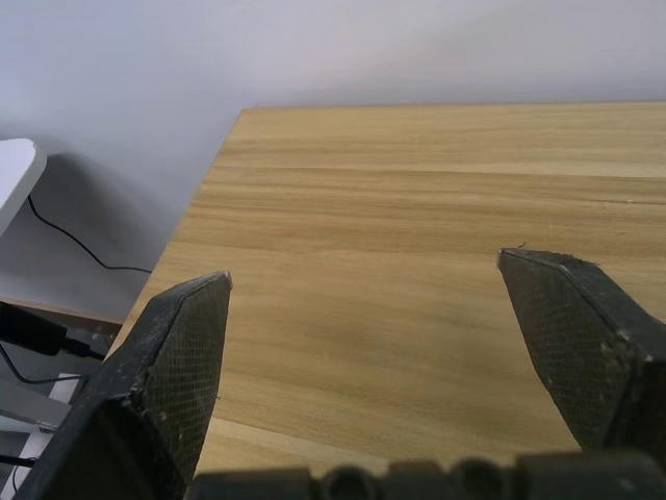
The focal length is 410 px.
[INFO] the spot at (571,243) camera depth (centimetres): 18.5
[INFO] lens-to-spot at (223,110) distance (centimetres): 31.6
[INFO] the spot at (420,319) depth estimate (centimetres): 17.3
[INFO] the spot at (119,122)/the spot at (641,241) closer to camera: spot at (641,241)
